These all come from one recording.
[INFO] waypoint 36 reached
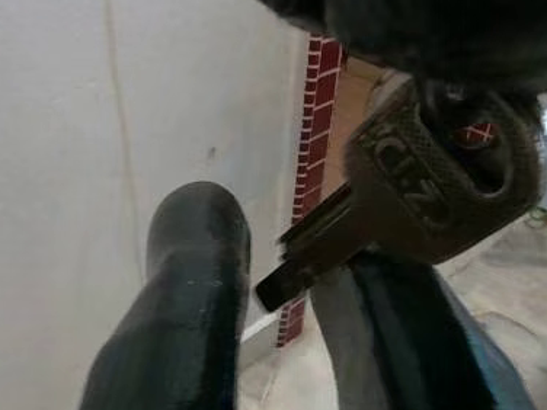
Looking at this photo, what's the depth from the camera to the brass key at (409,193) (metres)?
0.074 m.
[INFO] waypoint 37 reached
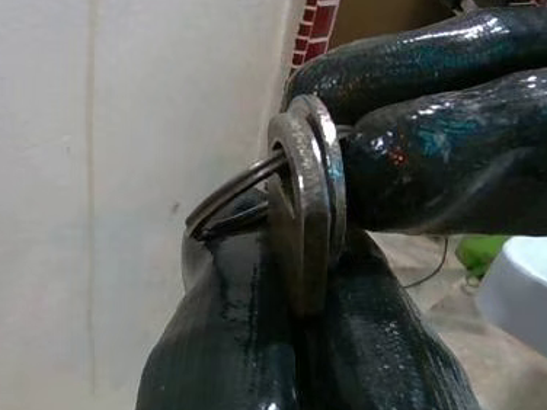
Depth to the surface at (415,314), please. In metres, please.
0.071 m.
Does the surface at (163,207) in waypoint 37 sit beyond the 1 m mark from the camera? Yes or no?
No.
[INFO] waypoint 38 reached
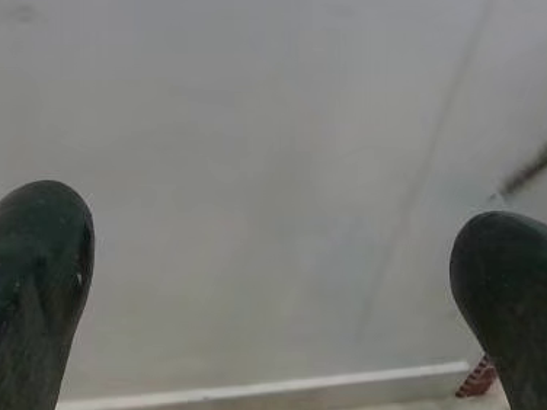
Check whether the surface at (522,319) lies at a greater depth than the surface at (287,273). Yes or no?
No.
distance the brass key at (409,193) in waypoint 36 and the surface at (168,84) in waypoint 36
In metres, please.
0.642 m.
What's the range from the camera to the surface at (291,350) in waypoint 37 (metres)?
0.066 m.
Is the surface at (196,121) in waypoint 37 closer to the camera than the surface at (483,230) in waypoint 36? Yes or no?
No.
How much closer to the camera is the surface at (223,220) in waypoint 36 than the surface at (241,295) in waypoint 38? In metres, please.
0.744 m.
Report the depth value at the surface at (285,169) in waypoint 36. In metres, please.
0.937 m.
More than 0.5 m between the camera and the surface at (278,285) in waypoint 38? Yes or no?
Yes.
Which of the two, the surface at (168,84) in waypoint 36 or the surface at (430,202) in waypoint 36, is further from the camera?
The surface at (168,84) in waypoint 36.
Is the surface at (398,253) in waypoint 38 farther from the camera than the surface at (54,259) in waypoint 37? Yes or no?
Yes.
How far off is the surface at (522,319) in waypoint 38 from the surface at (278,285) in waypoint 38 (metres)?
0.760 m.
